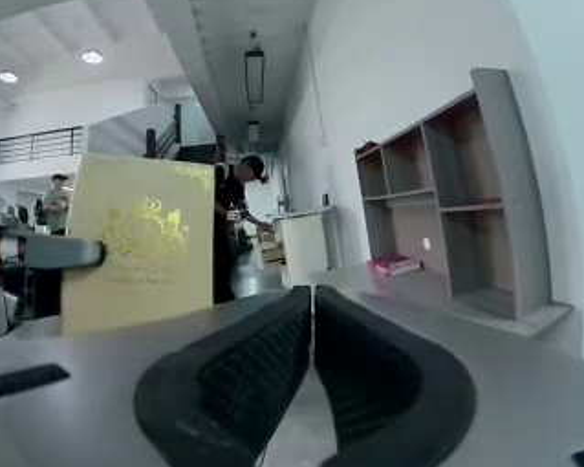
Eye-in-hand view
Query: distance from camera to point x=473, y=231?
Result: 31 in.
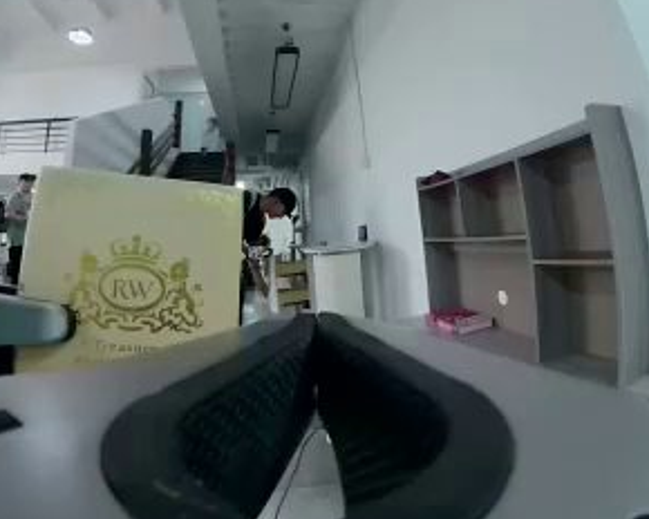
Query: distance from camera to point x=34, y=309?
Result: 7 in.
